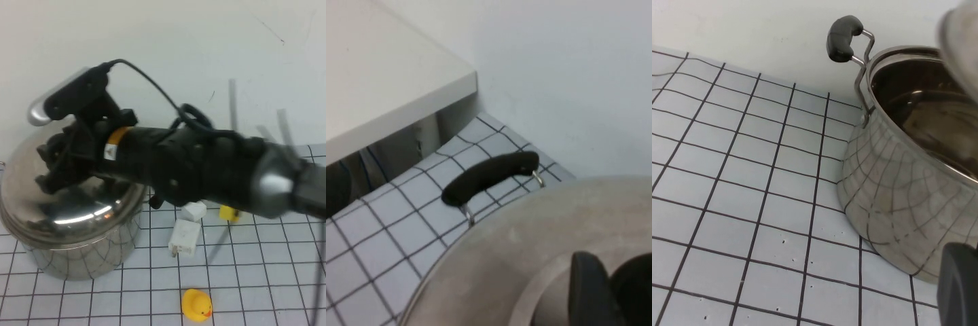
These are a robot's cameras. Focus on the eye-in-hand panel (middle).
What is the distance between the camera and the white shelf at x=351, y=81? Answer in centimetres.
about 56.4 centimetres
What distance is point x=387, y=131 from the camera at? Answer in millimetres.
about 537 millimetres
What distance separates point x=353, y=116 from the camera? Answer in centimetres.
about 50.9 centimetres
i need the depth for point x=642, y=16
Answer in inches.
about 14.0 inches
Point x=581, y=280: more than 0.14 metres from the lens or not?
nope
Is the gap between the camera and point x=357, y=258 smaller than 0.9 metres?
yep
